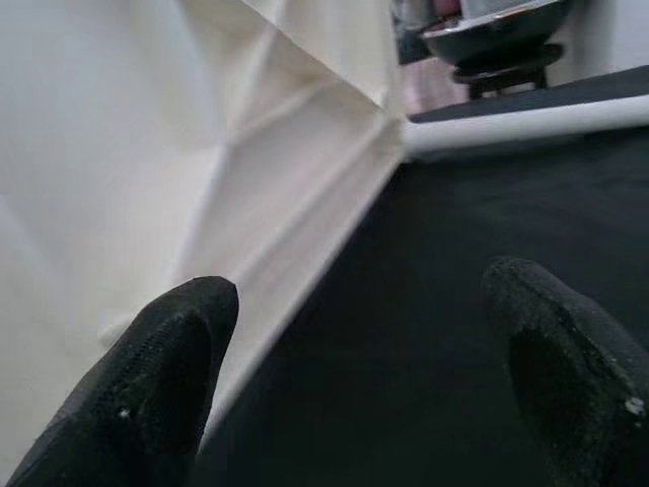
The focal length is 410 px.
Guess how far the point at (605, 231) is from the lens. (in centimeters)
29.3 cm
The point at (605, 231) is how far from the point at (334, 149), in centimeters?
21.0 cm
From where this photo was taken, how far away is the point at (558, 314), in centimeters?
7.1 cm
how far away is the point at (334, 149) from the camera in this shot
(in centimeters)
34.0 cm
In terms of distance from the camera, does the point at (410, 214) exceed the point at (508, 151)? Answer yes or no.
no
